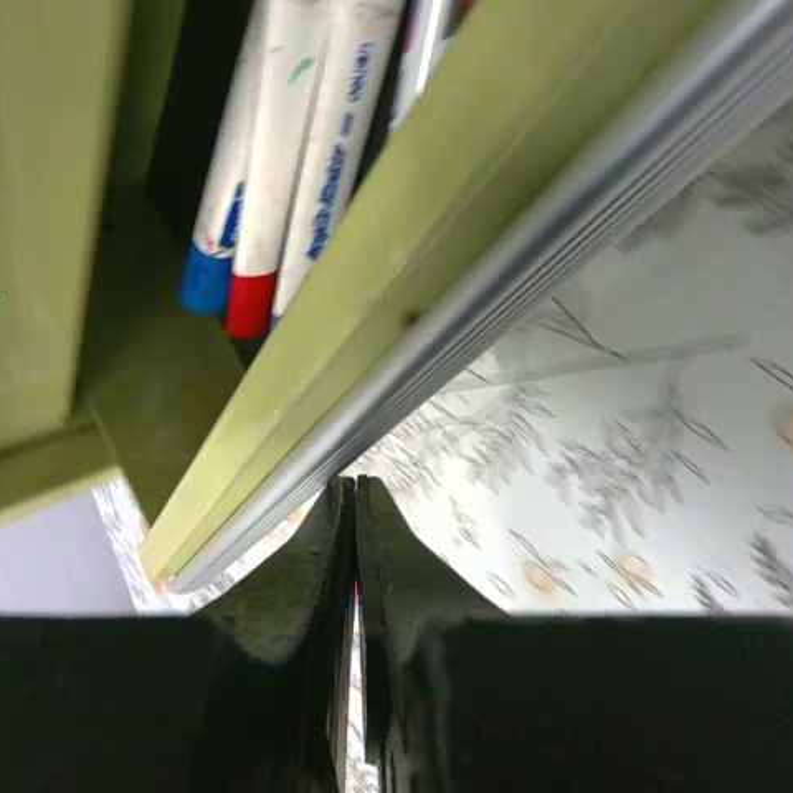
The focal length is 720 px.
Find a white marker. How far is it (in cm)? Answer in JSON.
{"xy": [331, 139], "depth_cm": 14.7}
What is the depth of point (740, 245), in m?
0.123
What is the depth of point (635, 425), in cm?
15.4
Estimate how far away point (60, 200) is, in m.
0.128
